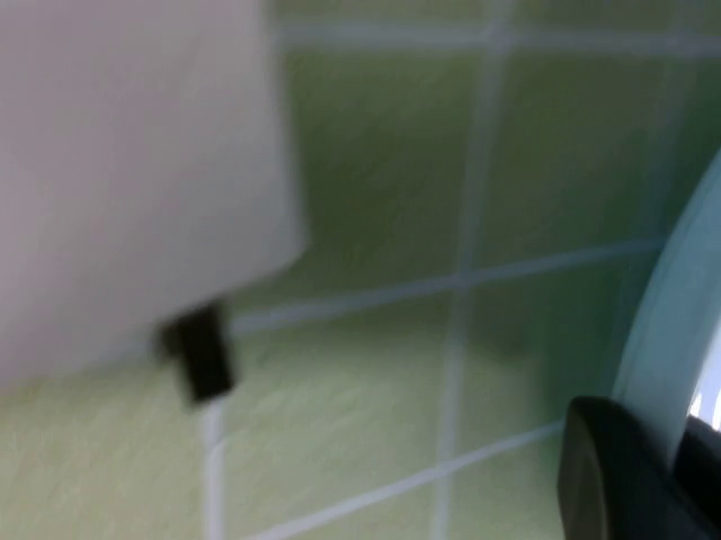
Which of the spot at x=373, y=449 and the spot at x=101, y=324 is at the front, depth-wise?
Answer: the spot at x=101, y=324
depth of the spot at x=152, y=349
A rough figure will do. Say it as you would aloud.
Answer: nine centimetres
How far from the camera would you say the spot at x=472, y=448 is? A rough figure will do. Say it as you would aloud.
Answer: thirteen centimetres
Tell me the distance between the camera and the spot at x=214, y=423. A rough figure will do. Say it as you would aloud.
Answer: ten centimetres
How far does the spot at x=589, y=72 lie from the point of view of this shot? A rough figure will do. Say it as you would aloud.
Answer: twelve centimetres
Give me the range from the camera to the spot at x=18, y=411. A rough figure will do. Say it as you would aloud.
Answer: nine centimetres
